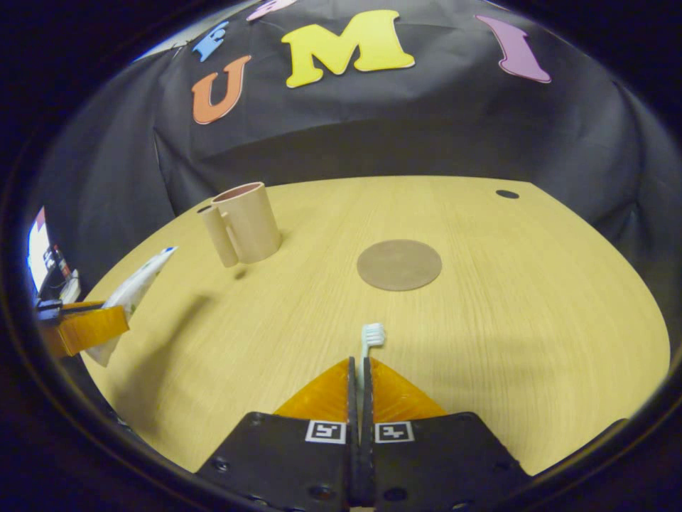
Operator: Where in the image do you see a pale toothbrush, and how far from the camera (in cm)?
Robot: (x=370, y=337), 16.1 centimetres
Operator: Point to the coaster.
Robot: (x=398, y=264)
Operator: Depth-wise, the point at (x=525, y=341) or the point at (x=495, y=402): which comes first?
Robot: the point at (x=495, y=402)
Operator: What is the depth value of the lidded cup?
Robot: no lidded cup visible
